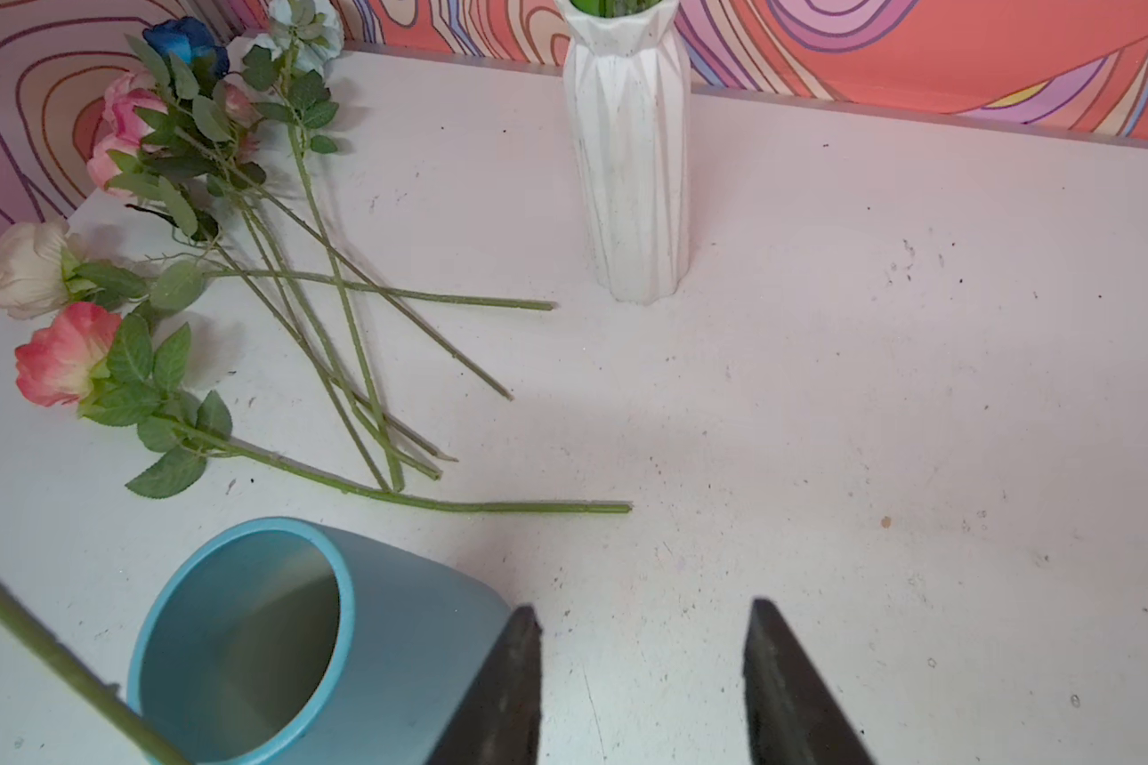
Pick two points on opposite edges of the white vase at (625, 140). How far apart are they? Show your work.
Real size ≈ 7.4 cm
Opposite edges: (574, 146), (685, 134)
Size in pixels = √((685 − 574)² + (146 − 134)²) = 112 px
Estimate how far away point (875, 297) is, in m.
0.497
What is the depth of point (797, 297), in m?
0.503
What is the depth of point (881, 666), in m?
0.362
